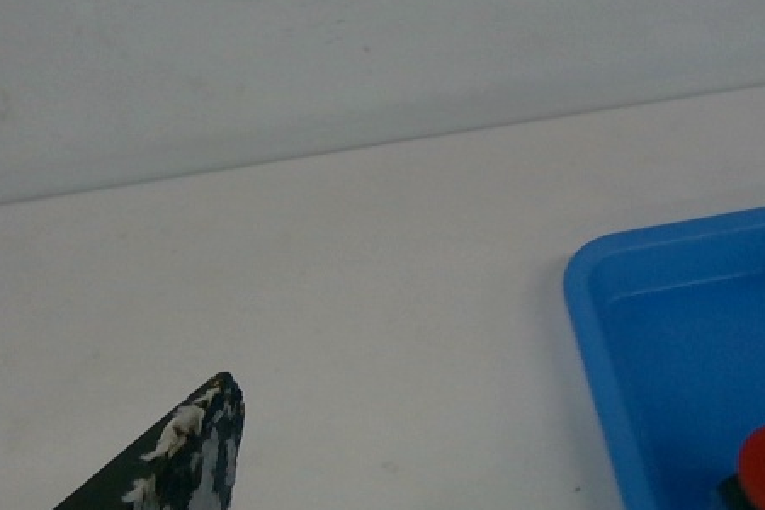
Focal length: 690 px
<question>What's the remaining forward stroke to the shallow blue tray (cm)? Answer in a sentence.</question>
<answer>Only counting the approach direction, the shallow blue tray is forward of the fingertip plane by 21.8 centimetres.</answer>
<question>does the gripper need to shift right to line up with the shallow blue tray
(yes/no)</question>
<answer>Yes.</answer>
